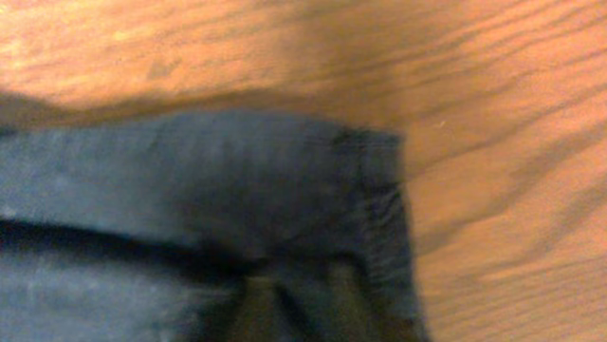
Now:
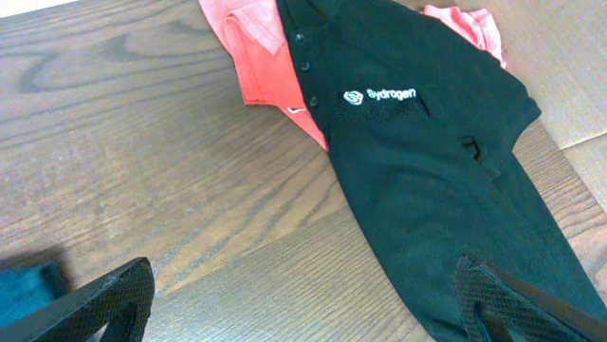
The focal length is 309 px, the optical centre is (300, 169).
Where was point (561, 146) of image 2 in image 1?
out of view
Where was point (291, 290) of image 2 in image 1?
out of view
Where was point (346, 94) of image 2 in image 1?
out of view
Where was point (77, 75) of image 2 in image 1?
out of view
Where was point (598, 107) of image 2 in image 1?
out of view
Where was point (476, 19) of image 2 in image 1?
out of view
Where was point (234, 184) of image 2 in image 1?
[494, 90]
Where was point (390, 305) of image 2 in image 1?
out of view
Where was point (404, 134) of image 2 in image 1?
out of view
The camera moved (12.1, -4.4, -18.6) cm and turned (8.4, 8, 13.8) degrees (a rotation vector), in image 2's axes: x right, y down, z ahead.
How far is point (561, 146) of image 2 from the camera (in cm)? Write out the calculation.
Match in image 1: out of view, so can't triangulate
Estimated depth ≈ 40.0 cm
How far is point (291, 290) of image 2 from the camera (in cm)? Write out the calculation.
Match in image 1: out of view, so can't triangulate
Estimated depth ≈ 29.9 cm
